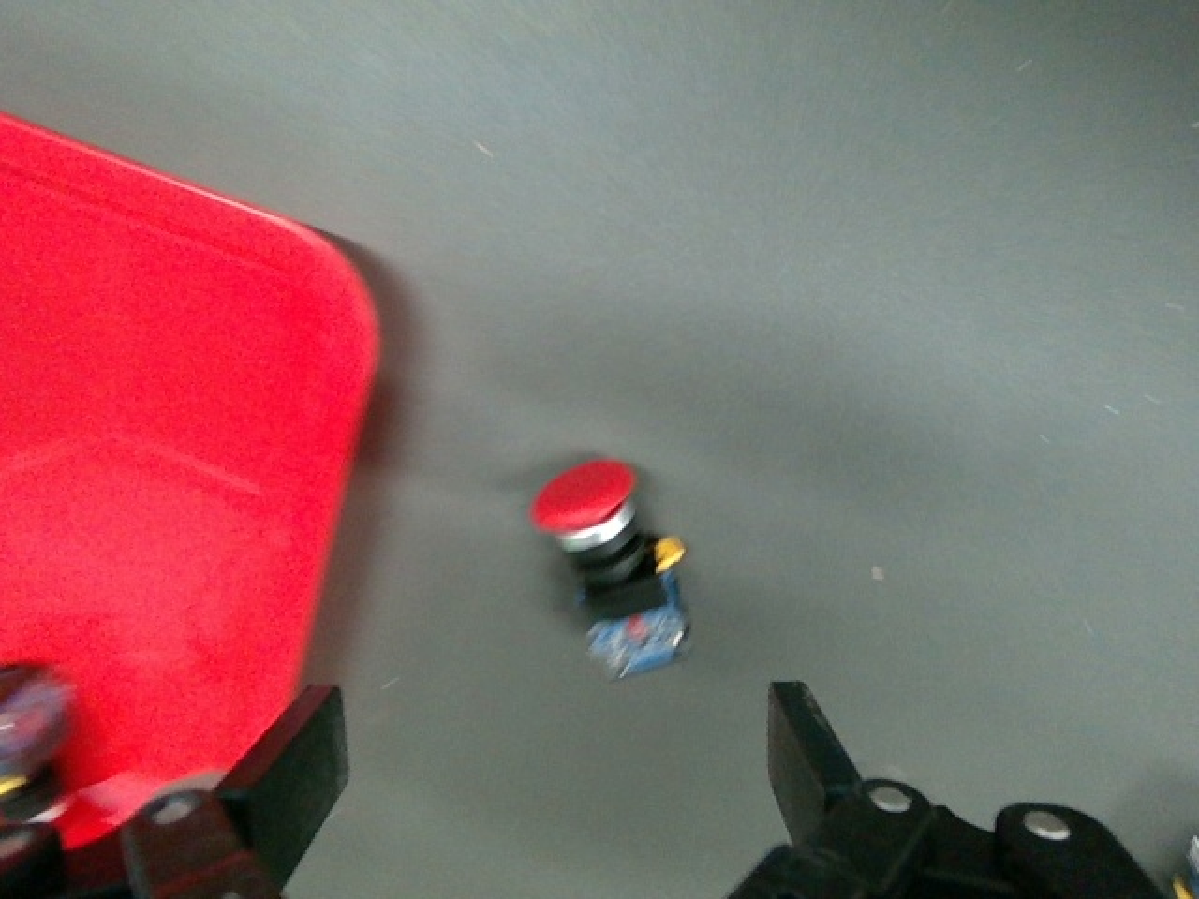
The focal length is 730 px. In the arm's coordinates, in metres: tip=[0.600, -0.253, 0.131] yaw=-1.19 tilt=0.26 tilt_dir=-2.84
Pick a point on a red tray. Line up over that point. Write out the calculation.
Red tray: at (190, 341)
Where the gripper would land: (581, 532)
Gap right in the picture ≈ -0.145 m
Gap up in the picture ≈ 0.067 m
Picture right, in the arm's axes = (cos(yaw), sin(yaw)) = (cos(-1.19), sin(-1.19)) = (0.372, -0.928)
Picture up, in the arm's axes = (-sin(yaw), cos(yaw)) = (0.928, 0.372)
Move = gap right × picture right + gap up × picture up = -0.145 × (0.372, -0.928) + 0.067 × (0.928, 0.372) = (0.008, 0.159) m
Goal = tip + move = (0.600, -0.253) + (0.008, 0.159) = (0.608, -0.094) m
Distance to move = √(0.008² + 0.159²) = 0.159 m
Lined up already (within 0.02 m)? 0.159 ≥ 0.02, so no
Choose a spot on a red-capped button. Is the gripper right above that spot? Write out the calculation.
Red-capped button: at (585, 495)
Where the gripper would land: (581, 532)
Gap right in the picture ≈ 0.001 m
Gap up in the picture ≈ 0.011 m
Picture right, in the arm's axes = (cos(yaw), sin(yaw)) = (cos(-1.19), sin(-1.19)) = (0.372, -0.928)
Picture up, in the arm's axes = (-sin(yaw), cos(yaw)) = (0.928, 0.372)
Move = gap right × picture right + gap up × picture up = 0.001 × (0.372, -0.928) + 0.011 × (0.928, 0.372) = (0.011, 0.003) m
Goal = tip + move = (0.600, -0.253) + (0.011, 0.003) = (0.611, -0.250) m
Distance to move = √(0.011² + 0.003²) = 0.011 m
Lined up (within 0.02 m)? 0.011 < 0.02, so yes
